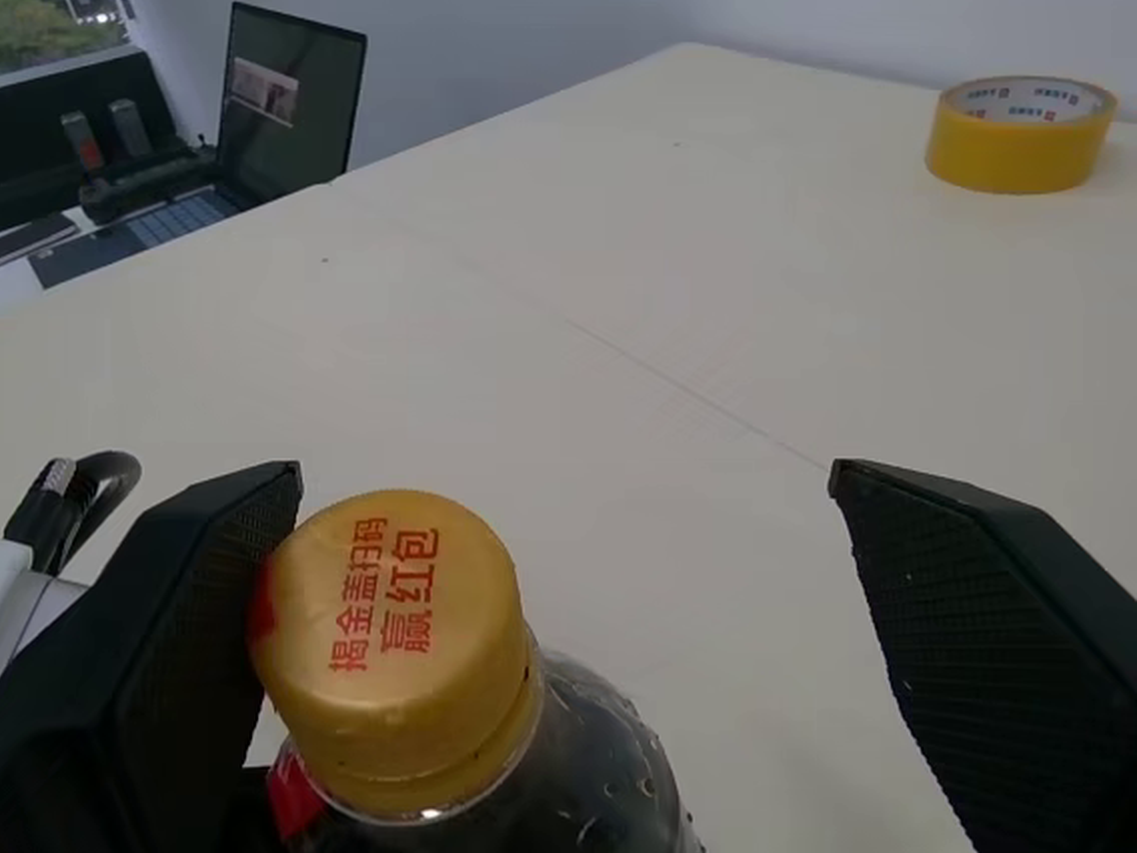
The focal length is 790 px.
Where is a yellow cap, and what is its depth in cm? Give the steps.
Pixel: (387, 631)
Edge pixels: (354, 499), (431, 808)
Span in pixels = sqrt((431 - 354)**2 + (808 - 499)**2) = 318 px
Actual span ~ 3.4 cm
Depth = focal length * actual span / span in pixels = 790 * 3.4 / 318 = 8.4 cm
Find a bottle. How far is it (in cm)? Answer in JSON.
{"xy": [453, 759], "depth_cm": 7.9}
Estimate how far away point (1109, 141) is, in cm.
49.7
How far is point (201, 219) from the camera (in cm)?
91.8
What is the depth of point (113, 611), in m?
0.06
